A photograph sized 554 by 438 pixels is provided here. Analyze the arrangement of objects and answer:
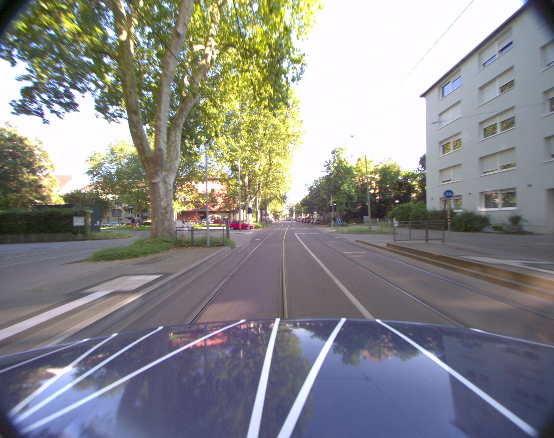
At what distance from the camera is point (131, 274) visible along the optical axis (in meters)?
5.15

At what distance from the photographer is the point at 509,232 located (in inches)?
499

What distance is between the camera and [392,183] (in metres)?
46.6

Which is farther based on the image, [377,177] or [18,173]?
[377,177]

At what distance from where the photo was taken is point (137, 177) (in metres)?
39.9

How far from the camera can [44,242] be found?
15.9 m

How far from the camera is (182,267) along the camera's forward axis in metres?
5.71

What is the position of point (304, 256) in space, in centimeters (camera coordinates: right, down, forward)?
(114, 152, 828)

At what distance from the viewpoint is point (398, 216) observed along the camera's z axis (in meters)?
25.1

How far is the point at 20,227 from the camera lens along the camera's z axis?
16170 mm

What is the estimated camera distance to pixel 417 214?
20.4 m

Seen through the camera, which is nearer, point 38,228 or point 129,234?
point 38,228

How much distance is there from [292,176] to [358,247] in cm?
2548

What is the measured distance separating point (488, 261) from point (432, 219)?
15.7 m

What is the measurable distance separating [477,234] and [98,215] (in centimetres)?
3402

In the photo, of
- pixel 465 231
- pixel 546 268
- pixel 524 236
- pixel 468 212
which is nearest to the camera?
pixel 546 268

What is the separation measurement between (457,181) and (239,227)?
26.2 metres

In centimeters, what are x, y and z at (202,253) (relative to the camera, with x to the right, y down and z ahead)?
(-307, 130, 788)

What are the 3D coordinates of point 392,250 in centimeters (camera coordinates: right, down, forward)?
(494, 125, 843)

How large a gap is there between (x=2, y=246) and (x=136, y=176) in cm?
3010

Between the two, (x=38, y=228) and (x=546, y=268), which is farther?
(x=38, y=228)

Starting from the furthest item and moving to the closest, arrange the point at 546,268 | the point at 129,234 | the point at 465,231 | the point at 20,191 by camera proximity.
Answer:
the point at 20,191 > the point at 129,234 > the point at 465,231 > the point at 546,268

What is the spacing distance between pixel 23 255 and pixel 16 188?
27.9 m
